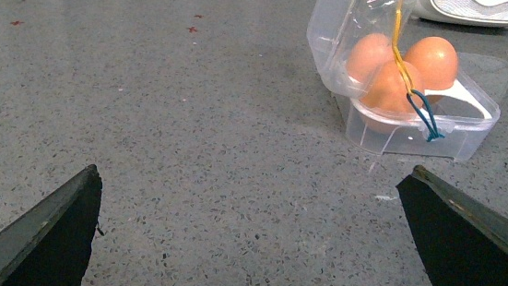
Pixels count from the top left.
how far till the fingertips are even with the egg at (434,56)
The egg at (434,56): 184 millimetres.

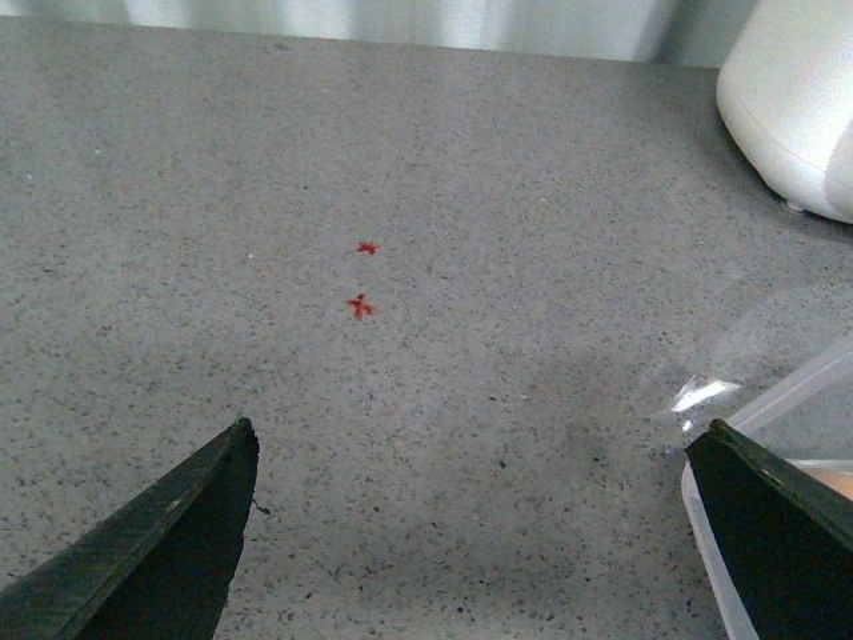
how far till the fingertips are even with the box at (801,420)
The box at (801,420): 128 millimetres.

